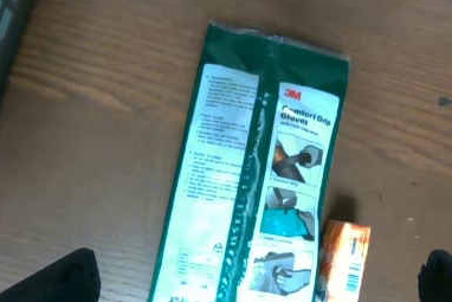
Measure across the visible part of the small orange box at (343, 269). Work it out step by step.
Actual size ≈ 3.6 cm
Edge pixels: (320, 265), (363, 273)
Size in the image = √((363 - 320)² + (273 - 265)²) = 44 px
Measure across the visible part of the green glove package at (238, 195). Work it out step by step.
Actual size ≈ 12.8 cm
Edge pixels: (175, 184), (320, 210)
Size in the image = √((320 - 175)² + (210 - 184)²) = 147 px
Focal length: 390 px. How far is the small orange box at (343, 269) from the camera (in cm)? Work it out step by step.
Depth = focal length · actual size / size in the image = 390 · 3.6 / 44 = 31.9 cm
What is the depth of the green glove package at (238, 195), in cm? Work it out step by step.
Depth = focal length · actual size / size in the image = 390 · 12.8 / 147 = 34.0 cm
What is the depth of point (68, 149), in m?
0.354
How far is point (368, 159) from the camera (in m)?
0.390
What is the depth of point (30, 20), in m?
0.367
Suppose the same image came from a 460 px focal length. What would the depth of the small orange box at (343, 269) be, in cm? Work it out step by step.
Depth = focal length · actual size / size in the image = 460 · 3.6 / 44 = 37.6 cm
